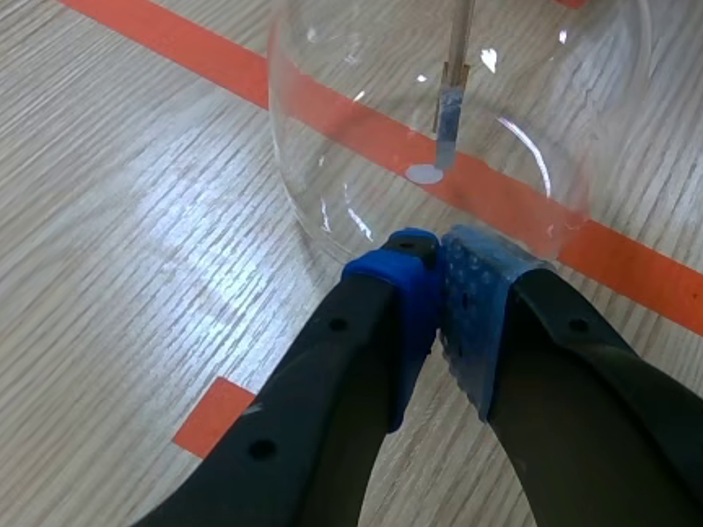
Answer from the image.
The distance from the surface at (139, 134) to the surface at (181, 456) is 109mm.
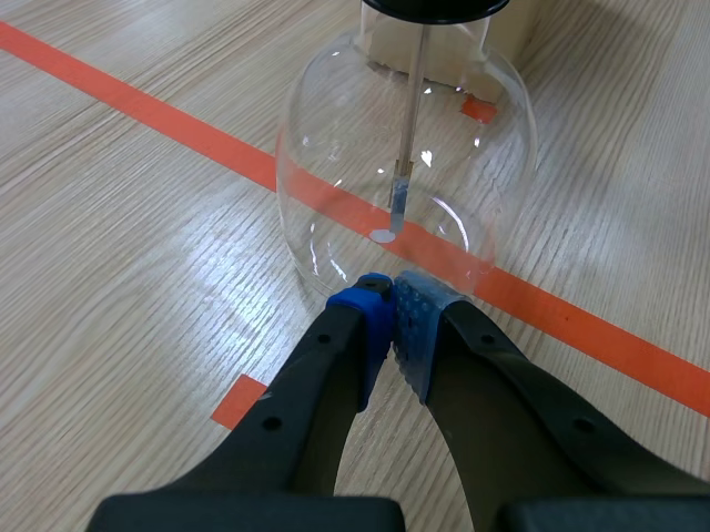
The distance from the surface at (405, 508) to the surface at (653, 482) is 101mm.
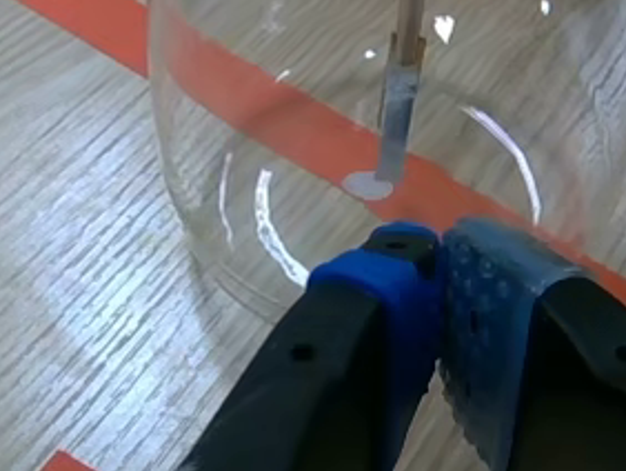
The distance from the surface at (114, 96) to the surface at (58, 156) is 22mm.
